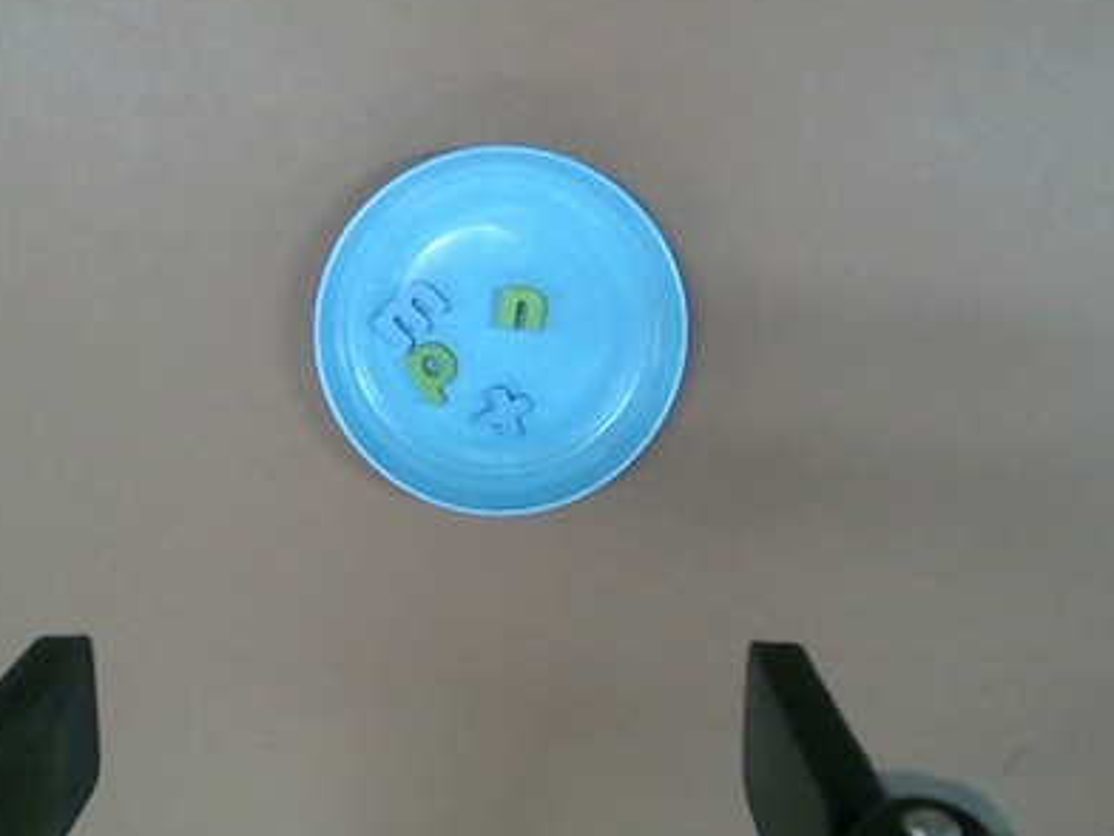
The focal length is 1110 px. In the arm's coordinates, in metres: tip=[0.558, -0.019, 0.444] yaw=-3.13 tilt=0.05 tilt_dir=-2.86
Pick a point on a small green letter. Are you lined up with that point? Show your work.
Small green letter: pixel (433, 362)
Where the gripper would land: (435, 341)
Error right in the picture ≈ -0.001 m
Error up in the picture ≈ -0.011 m
Picture right, in the arm's axes = (cos(yaw), sin(yaw)) = (cos(-3.13), sin(-3.13)) = (-1.000, -0.012)
Picture up, in the arm's axes = (-sin(yaw), cos(yaw)) = (0.012, -1.000)
Move = error right × picture right + error up × picture up = -0.001 × (-1.000, -0.012) + (-0.011) × (0.012, -1.000) = (0.001, 0.011) m
New position = tip + move = (0.558, -0.019) + (0.001, 0.011) = (0.559, -0.008) m
Distance to move = √(0.001² + 0.011²) = 0.011 m
Lined up (within 0.02 m)? 0.011 < 0.02, so yes
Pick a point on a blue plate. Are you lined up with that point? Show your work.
Blue plate: pixel (501, 311)
Where the gripper would land: (435, 341)
Error right in the picture ≈ 0.037 m
Error up in the picture ≈ 0.016 m
Picture right, in the arm's axes = (cos(yaw), sin(yaw)) = (cos(-3.13), sin(-3.13)) = (-1.000, -0.012)
Picture up, in the arm's axes = (-sin(yaw), cos(yaw)) = (0.012, -1.000)
Move = error right × picture right + error up × picture up = 0.037 × (-1.000, -0.012) + 0.016 × (0.012, -1.000) = (-0.037, -0.016) m
New position = tip + move = (0.558, -0.019) + (-0.037, -0.016) = (0.521, -0.035) m
Distance to move = √((-0.037)² + (-0.016)²) = 0.040 m
Lined up (within 0.02 m)? 0.040 ≥ 0.02, so no
